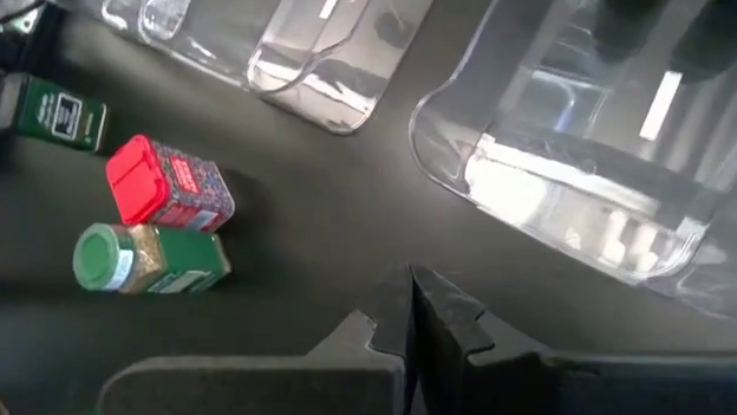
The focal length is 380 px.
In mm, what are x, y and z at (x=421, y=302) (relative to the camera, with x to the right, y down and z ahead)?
(11, 20, 80)

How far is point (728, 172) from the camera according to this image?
232mm

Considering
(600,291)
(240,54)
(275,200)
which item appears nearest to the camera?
(600,291)

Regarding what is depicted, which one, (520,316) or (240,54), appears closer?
(520,316)

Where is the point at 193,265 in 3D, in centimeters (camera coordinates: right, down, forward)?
(-14.3, 4.7, 31.1)

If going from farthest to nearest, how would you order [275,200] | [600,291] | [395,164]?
[275,200], [395,164], [600,291]

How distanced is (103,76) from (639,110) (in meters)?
0.58

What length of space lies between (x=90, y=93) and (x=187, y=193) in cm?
30.5

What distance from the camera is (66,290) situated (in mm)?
441

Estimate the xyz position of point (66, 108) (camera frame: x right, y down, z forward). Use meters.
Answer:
(-0.334, -0.110, 0.421)

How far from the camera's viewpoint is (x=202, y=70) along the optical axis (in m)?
0.42

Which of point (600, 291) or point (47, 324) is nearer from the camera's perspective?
point (600, 291)

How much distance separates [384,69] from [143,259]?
0.804 feet

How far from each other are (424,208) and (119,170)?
0.25 metres

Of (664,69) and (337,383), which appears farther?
(664,69)

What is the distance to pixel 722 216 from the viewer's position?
229mm

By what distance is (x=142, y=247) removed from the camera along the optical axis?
10.83 inches

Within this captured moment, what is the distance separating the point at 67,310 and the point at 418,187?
429 mm

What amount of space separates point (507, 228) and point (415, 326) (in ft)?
0.69

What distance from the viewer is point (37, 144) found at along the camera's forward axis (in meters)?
0.51

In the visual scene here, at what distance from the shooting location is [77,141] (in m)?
0.43

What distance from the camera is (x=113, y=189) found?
30.7cm

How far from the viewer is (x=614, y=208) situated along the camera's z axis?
0.819 ft
